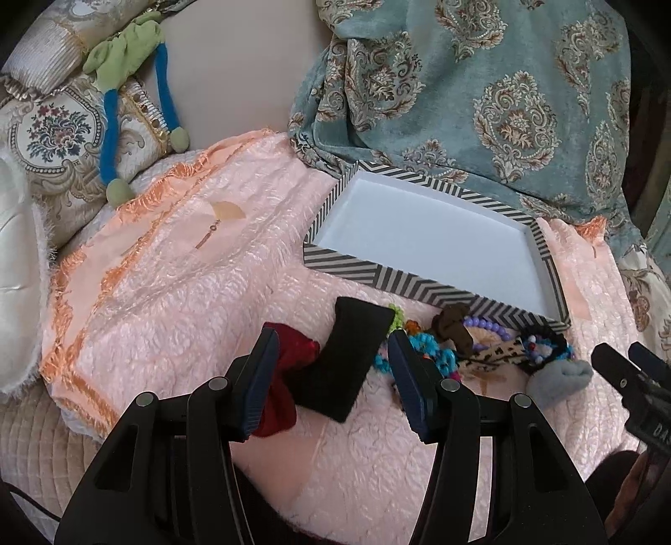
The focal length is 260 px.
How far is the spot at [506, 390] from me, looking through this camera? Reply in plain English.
The distance from the camera to the spot at [506, 390] is 188 millimetres.
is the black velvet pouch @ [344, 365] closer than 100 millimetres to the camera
no
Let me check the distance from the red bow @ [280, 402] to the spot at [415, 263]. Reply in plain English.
The distance of the red bow @ [280, 402] from the spot at [415, 263] is about 215 millimetres.
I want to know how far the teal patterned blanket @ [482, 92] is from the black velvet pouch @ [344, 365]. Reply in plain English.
distance from the teal patterned blanket @ [482, 92] to the black velvet pouch @ [344, 365] is roughly 546 millimetres
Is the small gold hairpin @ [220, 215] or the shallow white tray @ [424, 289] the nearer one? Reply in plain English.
Out of the small gold hairpin @ [220, 215] and the shallow white tray @ [424, 289], closest to the camera is the shallow white tray.
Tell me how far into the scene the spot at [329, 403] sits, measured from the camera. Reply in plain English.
In this image, the depth of the spot at [329, 403] is roughly 169 millimetres.
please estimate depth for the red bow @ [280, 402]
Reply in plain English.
The image puts the red bow @ [280, 402] at a depth of 160 millimetres.
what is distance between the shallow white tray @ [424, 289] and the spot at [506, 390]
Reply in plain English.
The direct distance between the shallow white tray @ [424, 289] and the spot at [506, 390] works out to 134 millimetres.
